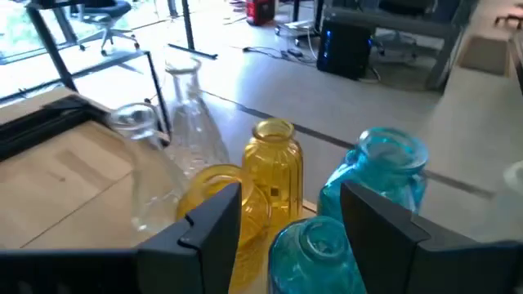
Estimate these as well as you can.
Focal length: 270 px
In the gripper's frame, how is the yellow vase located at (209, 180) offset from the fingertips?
2.0 in left / 1.3 in down / 2.9 in forward
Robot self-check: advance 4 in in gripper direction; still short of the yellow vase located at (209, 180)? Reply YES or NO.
NO
